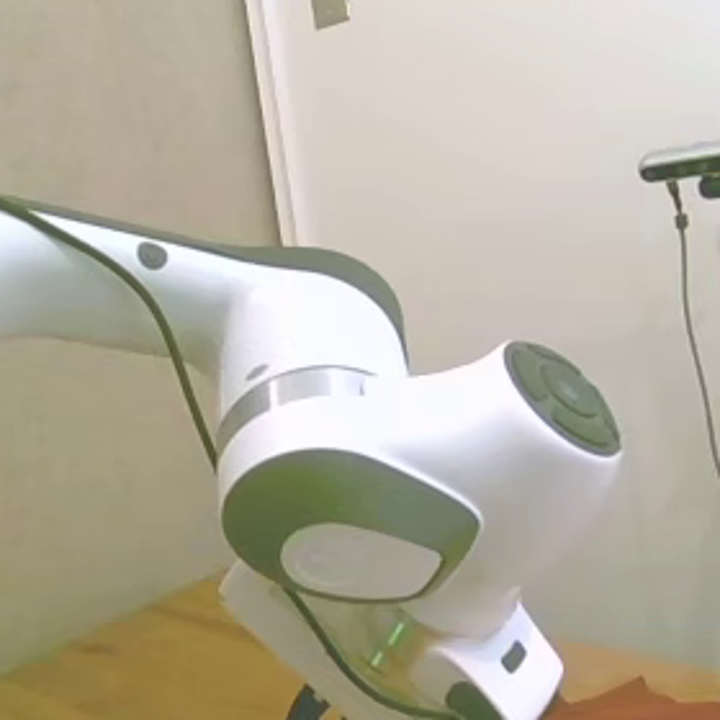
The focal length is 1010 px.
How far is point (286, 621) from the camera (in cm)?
58.4
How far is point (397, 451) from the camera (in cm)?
42.2
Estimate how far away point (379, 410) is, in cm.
42.7
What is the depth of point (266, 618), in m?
0.59
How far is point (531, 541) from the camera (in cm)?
45.6
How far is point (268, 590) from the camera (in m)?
0.58
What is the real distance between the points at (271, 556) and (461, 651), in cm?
12.9
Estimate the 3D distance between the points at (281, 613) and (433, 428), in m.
0.20
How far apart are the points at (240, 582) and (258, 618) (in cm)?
2.4
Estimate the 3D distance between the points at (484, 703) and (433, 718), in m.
0.06
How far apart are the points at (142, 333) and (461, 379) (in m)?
0.16
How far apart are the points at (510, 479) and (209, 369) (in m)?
0.17
